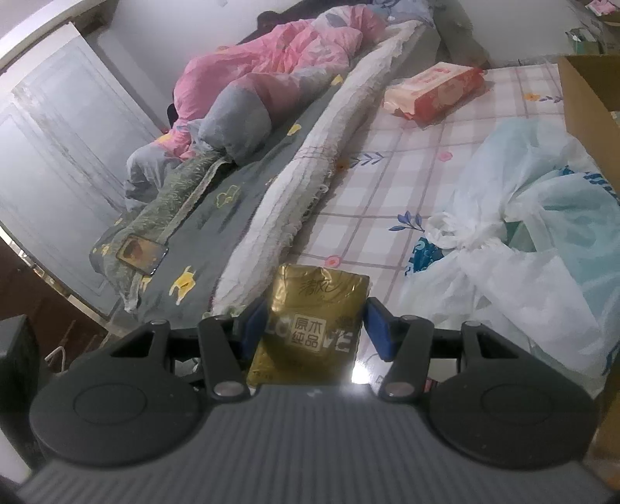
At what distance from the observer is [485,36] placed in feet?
4.11

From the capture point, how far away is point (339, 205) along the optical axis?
0.42 meters

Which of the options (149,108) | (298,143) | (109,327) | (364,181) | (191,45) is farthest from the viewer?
(149,108)

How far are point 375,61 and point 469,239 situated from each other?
0.76 m

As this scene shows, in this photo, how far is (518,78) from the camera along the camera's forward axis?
39.8cm

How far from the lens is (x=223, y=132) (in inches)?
25.64

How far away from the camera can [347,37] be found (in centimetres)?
85.8

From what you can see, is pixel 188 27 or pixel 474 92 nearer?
pixel 474 92

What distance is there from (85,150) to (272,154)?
2580 mm

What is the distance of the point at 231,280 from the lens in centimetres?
35.3

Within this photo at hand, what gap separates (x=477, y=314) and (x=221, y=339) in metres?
0.14

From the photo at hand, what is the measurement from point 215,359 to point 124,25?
420.6cm

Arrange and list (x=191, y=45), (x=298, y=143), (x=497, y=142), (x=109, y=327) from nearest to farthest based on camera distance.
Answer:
(x=497, y=142) → (x=298, y=143) → (x=109, y=327) → (x=191, y=45)

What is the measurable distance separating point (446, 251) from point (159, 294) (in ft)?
1.43

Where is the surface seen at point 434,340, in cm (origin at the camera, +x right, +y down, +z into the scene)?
(3.9, 3.3, 8.5)

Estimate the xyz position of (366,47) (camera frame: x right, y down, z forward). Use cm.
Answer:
(19.4, -73.4, 92.6)

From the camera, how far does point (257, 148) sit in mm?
716

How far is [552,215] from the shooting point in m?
0.13

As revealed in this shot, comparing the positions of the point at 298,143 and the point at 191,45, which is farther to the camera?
the point at 191,45

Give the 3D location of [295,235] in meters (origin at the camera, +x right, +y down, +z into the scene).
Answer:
(-0.028, -0.005, 0.400)

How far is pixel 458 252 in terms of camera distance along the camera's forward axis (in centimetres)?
17.9

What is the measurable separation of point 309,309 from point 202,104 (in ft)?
3.59

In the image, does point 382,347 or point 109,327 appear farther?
point 109,327
